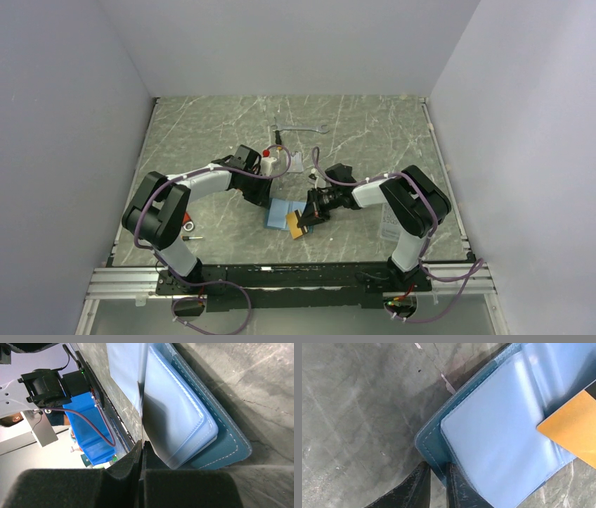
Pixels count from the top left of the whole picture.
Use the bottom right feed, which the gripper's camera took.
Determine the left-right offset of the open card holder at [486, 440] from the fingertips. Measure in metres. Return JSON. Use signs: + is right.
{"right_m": 0.027}
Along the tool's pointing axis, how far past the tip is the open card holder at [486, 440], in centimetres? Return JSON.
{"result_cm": 1.6}
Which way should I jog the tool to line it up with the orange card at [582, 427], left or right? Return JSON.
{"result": "right"}
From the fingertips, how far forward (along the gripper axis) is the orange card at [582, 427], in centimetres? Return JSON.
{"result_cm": 3.4}
